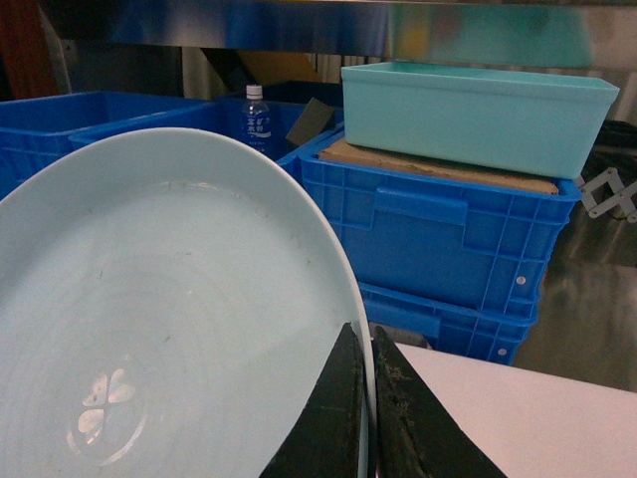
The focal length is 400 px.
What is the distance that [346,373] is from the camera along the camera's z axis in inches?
3.10

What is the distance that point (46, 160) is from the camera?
1.894ft

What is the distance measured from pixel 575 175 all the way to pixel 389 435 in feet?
1.606

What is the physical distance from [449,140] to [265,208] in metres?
0.432

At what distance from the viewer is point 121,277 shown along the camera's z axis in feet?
0.452

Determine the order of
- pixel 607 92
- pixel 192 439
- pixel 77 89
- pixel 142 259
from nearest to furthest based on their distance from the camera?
1. pixel 192 439
2. pixel 142 259
3. pixel 607 92
4. pixel 77 89

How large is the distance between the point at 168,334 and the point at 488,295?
0.437 m

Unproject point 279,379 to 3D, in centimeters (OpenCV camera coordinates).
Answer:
(-1.2, 3.6, 11.0)

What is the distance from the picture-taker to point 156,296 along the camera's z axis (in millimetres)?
133

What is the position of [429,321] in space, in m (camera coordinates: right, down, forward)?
(0.134, 0.094, 0.507)

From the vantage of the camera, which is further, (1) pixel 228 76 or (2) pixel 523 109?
(1) pixel 228 76

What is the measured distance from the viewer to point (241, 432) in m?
0.107

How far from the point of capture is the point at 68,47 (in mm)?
881

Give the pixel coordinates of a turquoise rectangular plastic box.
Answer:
[478, 111]

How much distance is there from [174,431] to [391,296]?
1.393 ft

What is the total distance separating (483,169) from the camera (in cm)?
51.1

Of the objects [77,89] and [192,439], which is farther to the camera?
[77,89]

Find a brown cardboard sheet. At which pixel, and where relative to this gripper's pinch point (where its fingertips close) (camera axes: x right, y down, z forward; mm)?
[438, 164], offset (142, -132, 425)

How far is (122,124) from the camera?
0.642 m
